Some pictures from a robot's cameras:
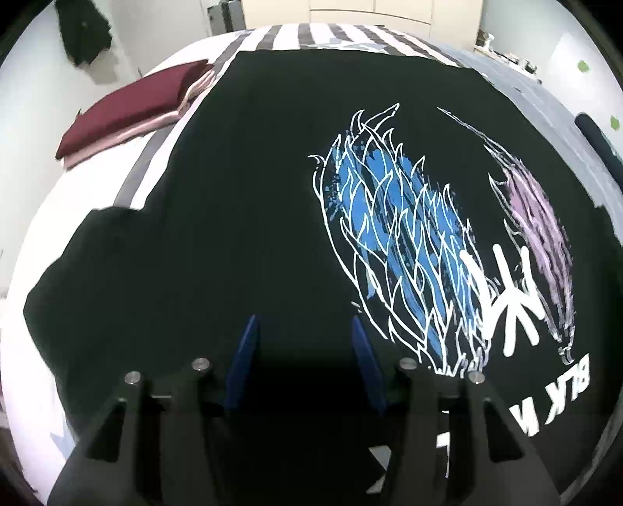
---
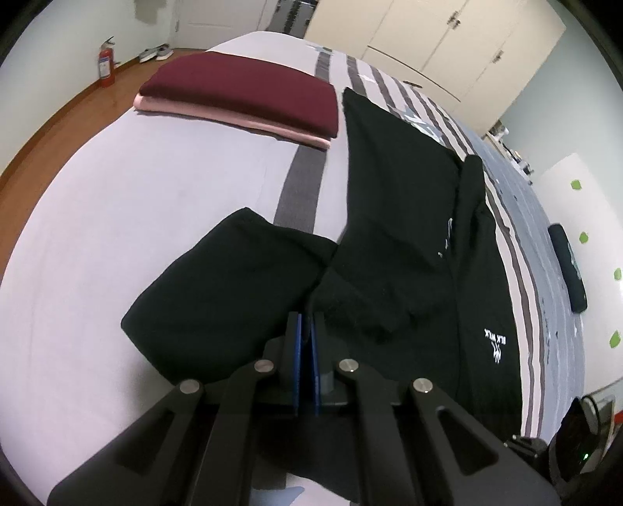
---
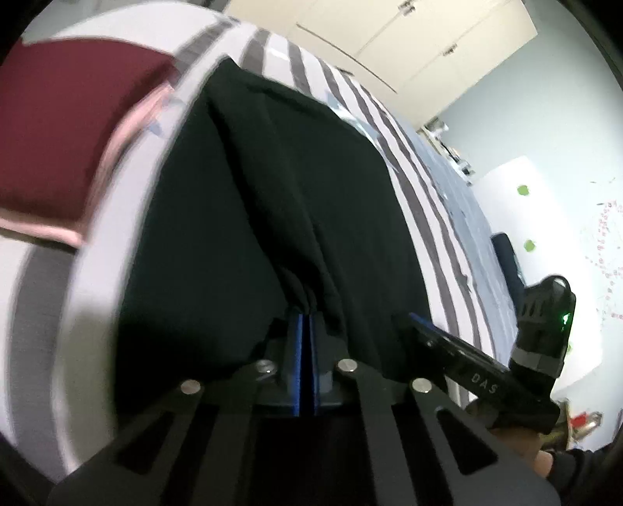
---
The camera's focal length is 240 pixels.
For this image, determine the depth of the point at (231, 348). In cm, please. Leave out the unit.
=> 10.5
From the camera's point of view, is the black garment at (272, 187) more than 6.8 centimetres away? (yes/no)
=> yes
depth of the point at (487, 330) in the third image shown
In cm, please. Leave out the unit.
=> 34.5
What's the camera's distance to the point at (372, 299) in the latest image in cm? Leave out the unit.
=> 17.3
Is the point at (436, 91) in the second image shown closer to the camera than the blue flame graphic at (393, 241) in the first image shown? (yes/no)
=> no
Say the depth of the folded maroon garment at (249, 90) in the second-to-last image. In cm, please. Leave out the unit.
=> 24.6
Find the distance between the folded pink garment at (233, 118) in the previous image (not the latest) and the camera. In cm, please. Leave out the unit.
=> 25.5
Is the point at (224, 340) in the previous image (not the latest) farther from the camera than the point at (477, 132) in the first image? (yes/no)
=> no
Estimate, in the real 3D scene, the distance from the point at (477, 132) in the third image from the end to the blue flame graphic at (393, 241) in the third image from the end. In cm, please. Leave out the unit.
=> 20.6
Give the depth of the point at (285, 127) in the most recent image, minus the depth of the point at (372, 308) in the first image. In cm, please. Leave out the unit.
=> 9.1
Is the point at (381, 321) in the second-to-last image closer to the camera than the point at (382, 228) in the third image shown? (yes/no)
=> yes
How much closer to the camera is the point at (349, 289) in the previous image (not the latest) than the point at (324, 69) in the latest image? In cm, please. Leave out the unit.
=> 31.7
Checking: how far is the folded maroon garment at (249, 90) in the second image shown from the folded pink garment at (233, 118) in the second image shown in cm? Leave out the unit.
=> 4.4
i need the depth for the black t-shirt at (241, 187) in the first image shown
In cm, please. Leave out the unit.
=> 16.3
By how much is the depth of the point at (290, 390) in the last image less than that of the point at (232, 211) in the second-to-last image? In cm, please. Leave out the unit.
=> 14.5
